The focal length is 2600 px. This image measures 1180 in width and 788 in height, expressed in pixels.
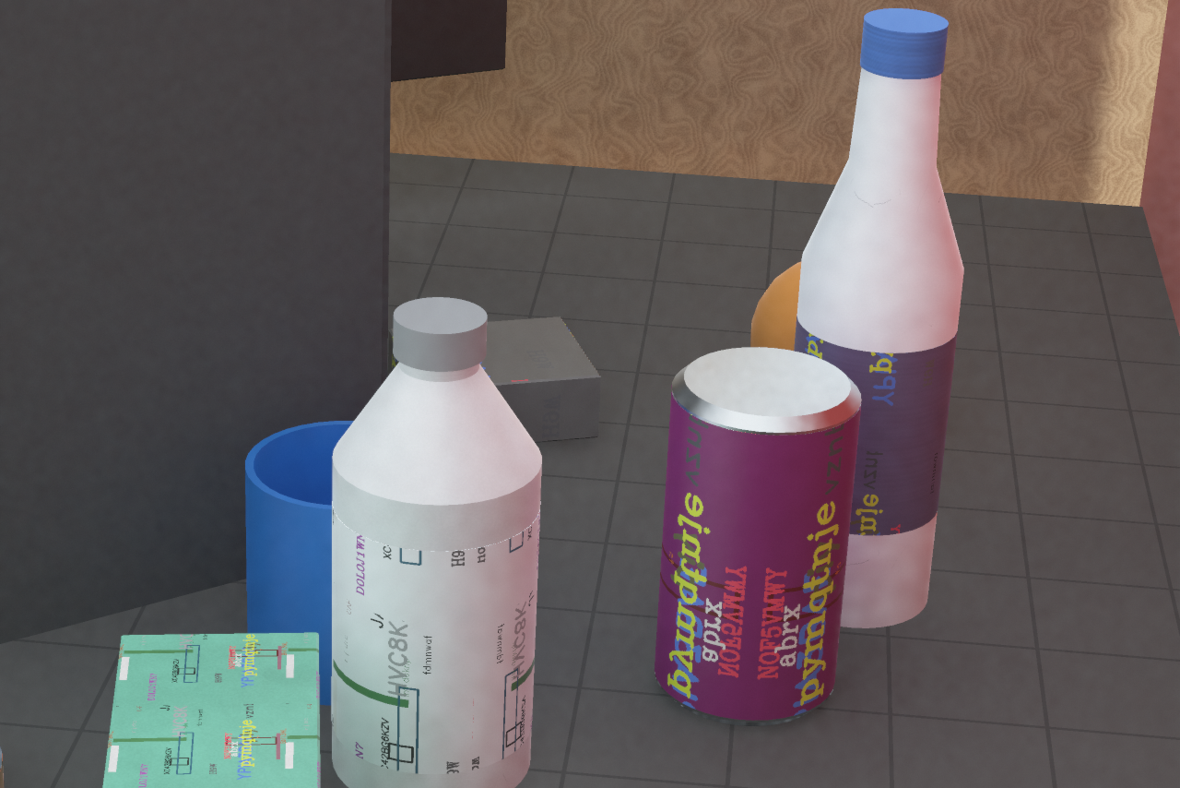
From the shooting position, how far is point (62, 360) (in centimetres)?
92.8

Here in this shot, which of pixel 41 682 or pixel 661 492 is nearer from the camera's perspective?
pixel 41 682

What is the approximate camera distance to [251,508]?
0.92 metres

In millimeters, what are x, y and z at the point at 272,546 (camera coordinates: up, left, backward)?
(-53, 111, -912)

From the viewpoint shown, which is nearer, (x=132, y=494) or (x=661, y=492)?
(x=132, y=494)

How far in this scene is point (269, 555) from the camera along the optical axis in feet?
3.00

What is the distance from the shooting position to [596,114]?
1.48m

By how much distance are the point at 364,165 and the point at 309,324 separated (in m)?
0.06

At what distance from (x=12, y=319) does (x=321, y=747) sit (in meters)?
0.18

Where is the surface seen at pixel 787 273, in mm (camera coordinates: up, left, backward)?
(53, -87, -1143)

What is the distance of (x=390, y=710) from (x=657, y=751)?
10.6 centimetres

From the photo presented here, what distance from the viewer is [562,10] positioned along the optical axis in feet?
4.79

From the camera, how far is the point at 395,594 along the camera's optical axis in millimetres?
838

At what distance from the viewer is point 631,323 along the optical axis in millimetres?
1254

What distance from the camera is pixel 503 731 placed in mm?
870

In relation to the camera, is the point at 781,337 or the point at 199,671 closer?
the point at 199,671

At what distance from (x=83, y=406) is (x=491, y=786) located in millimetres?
207
